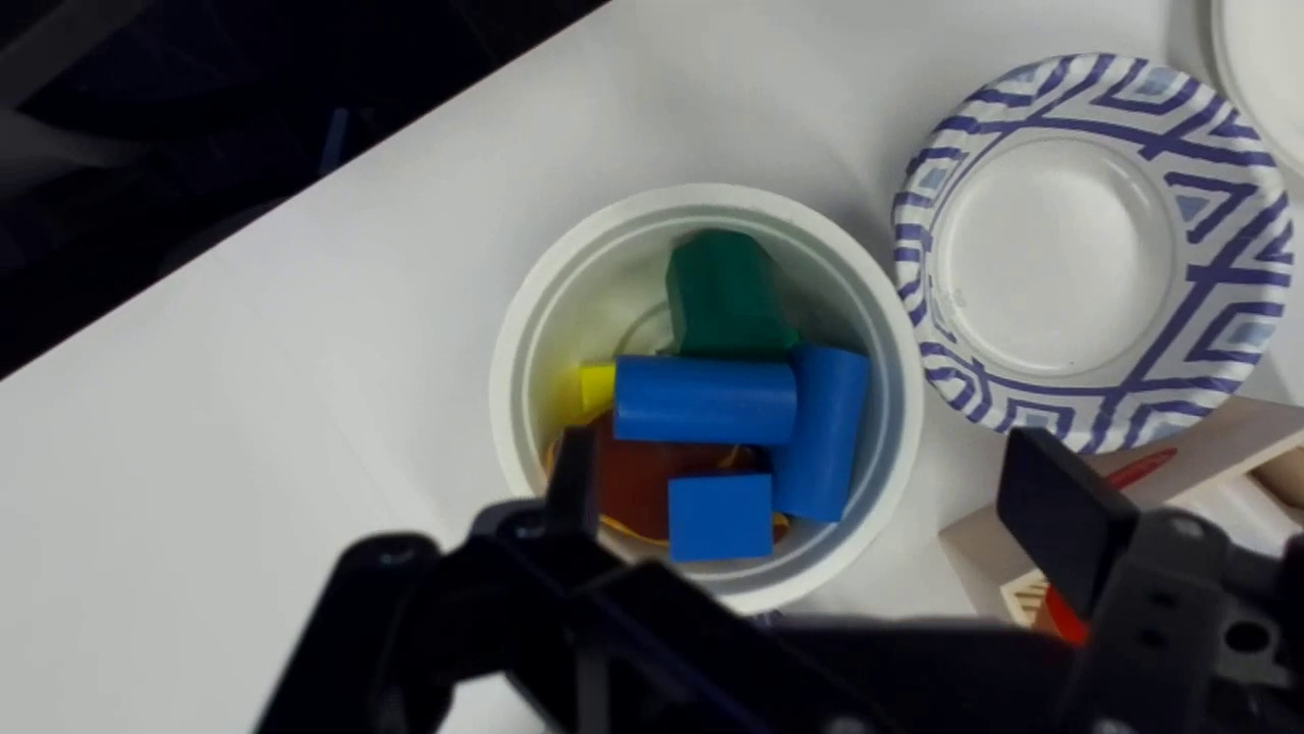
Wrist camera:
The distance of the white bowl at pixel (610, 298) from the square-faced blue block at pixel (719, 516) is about 4in.
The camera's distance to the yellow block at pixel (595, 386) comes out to 12in.
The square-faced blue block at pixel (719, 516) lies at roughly 11in from the camera.
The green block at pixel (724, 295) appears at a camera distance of 11in.
